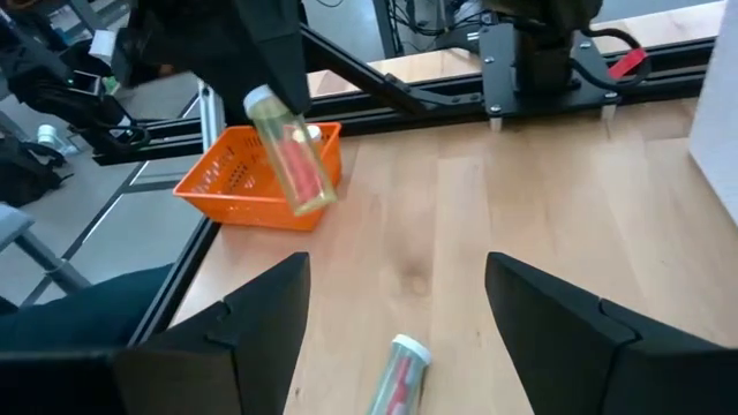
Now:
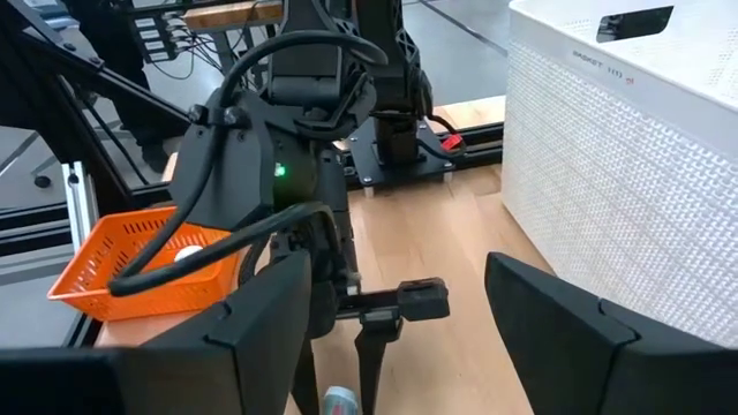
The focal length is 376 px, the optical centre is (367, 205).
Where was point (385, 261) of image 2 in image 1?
[500, 210]
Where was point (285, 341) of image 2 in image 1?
on the gripper
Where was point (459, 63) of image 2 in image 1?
out of view
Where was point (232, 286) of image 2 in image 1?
[330, 209]
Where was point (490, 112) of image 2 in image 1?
[697, 25]
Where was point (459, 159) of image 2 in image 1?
[630, 89]
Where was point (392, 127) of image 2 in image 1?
[536, 41]
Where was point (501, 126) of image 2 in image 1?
[711, 42]
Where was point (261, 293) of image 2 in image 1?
on the gripper
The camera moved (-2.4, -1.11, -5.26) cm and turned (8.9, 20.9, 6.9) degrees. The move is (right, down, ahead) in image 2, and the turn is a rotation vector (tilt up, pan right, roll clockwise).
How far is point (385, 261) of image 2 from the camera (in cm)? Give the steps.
Match in image 1: (500, 210)
Lens distortion: small
Corrected for the turn = (500, 210) rotated by (-8.9, -20.9, -6.9) degrees = (362, 260)
Disparity in x = 362 − 385 = -23 px
Pixels from centre = 362 − 367 = -5 px
Depth = (focal length × move right − pixels from centre × move ahead) / disparity = (376 × (-2.4) − (-5) × (-5.26)) / (-23) = (-902.4 − 26.3) / (-23) = -928.7 / (-23) = 40.4 cm
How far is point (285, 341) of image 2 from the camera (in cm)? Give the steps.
Match in image 1: it moves with the camera, so can't triangulate
Depth by eye ≈ 8.2 cm
